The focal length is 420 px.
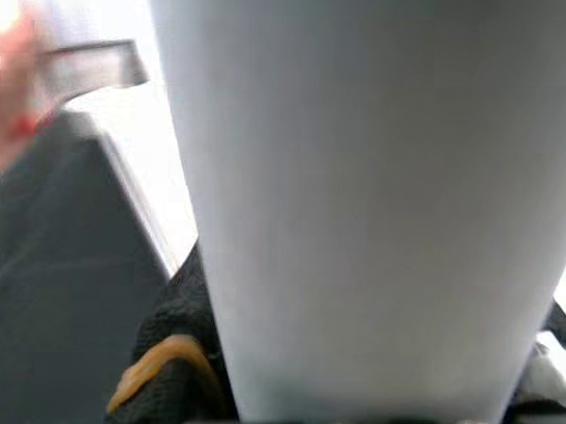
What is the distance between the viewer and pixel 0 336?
0.231 metres

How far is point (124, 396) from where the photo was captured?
66 millimetres

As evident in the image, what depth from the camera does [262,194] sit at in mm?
51

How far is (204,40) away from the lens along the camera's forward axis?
0.149ft

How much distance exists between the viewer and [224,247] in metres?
0.061

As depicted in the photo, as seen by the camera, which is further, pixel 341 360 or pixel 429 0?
pixel 341 360

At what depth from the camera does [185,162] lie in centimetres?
6.0

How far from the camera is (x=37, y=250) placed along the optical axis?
0.299 m

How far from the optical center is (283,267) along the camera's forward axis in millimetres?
56

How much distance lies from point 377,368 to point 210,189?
0.118 ft

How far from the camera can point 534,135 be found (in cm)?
4.3

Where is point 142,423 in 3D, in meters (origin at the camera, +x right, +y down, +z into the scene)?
(-0.021, 0.031, 0.064)

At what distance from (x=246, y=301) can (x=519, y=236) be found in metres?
0.038

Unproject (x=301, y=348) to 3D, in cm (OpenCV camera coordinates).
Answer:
(0.3, 2.0, 6.3)

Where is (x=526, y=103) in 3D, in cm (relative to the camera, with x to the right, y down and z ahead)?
(2.5, -1.1, 4.1)

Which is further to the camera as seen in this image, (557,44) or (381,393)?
(381,393)
